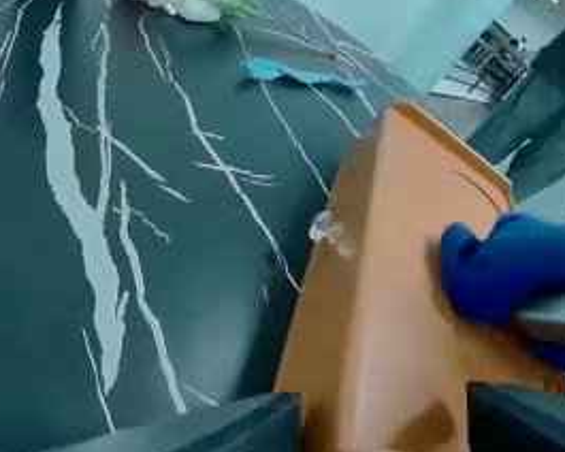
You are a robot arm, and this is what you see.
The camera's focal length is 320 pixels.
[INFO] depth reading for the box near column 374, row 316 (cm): 10.3
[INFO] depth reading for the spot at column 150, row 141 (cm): 20.9
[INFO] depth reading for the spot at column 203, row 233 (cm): 18.7
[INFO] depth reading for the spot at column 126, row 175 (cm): 18.7
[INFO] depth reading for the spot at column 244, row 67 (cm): 30.9
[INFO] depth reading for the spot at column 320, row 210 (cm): 23.6
